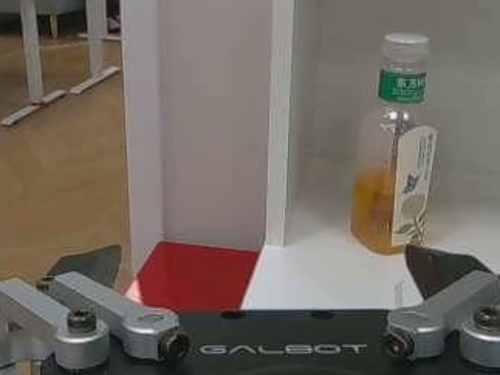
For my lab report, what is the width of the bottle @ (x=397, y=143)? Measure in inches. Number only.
2.6

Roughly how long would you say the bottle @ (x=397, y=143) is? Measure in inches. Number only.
8.0

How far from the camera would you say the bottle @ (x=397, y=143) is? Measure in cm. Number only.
53.6

